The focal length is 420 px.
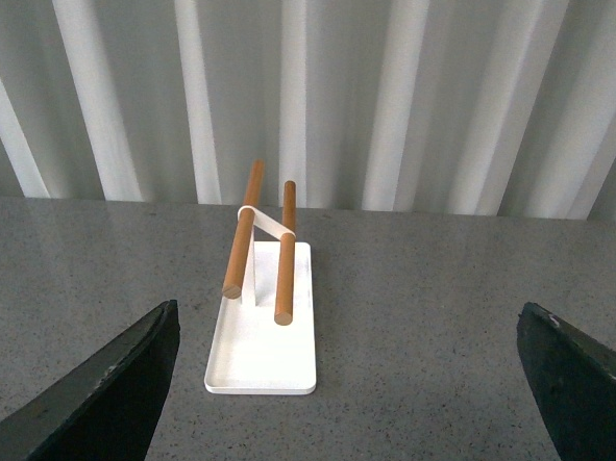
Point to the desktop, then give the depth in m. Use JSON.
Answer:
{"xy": [423, 328], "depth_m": 0.477}

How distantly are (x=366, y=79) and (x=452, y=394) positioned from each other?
44.0cm

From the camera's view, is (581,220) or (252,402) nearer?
(252,402)

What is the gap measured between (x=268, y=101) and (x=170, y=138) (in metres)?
0.18

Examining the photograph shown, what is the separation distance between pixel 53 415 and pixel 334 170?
639 millimetres

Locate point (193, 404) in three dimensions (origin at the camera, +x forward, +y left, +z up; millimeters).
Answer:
(380, 105, -160)

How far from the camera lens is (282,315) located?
1.098 feet

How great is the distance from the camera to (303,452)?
34.5cm

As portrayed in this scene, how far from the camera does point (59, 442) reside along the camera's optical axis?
59 mm

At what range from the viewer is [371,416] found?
37.6cm

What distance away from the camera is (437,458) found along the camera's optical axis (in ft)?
1.13

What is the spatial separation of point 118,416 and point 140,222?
627mm

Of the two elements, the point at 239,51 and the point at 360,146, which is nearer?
the point at 239,51

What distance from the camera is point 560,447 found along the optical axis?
0.282 ft

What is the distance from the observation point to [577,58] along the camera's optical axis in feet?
1.93

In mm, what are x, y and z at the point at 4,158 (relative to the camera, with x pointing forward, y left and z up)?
(690, 509, 121)

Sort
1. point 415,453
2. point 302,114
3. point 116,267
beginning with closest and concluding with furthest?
point 415,453 → point 116,267 → point 302,114

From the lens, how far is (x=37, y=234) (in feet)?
2.01
